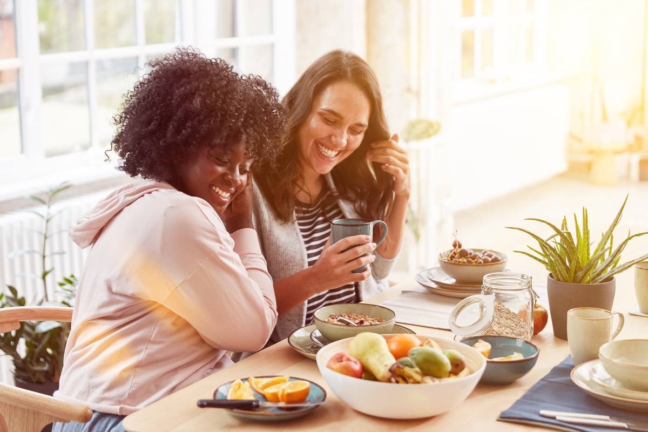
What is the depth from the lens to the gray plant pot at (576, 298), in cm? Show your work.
Opposite edges: (547, 292), (615, 292)
Actual size parallel to the image plane ≈ 13.6 cm
Apparent size = 615 - 547 = 68 px
Focal length ≈ 700 px
Depth = focal length · actual size / apparent size = 700 · 13.6 / 68 = 140.0 cm
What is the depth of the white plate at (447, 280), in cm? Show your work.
Opposite edges: (423, 276), (481, 285)
Actual size parallel to the image plane ≈ 15.0 cm
Apparent size = √((481 - 423)² + (285 - 276)²) = 59 px
Depth = focal length · actual size / apparent size = 700 · 15.0 / 59 = 178.0 cm
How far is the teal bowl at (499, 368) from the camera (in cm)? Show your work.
Opposite edges: (460, 342), (530, 342)
Actual size parallel to the image plane ≈ 11.8 cm
Apparent size = 530 - 460 = 70 px
Depth = focal length · actual size / apparent size = 700 · 11.8 / 70 = 118.0 cm
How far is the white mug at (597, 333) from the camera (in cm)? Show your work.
Opposite edges: (576, 307), (576, 366)
Actual size parallel to the image plane ≈ 10.4 cm
Apparent size = 366 - 307 = 59 px
Depth = focal length · actual size / apparent size = 700 · 10.4 / 59 = 123.4 cm
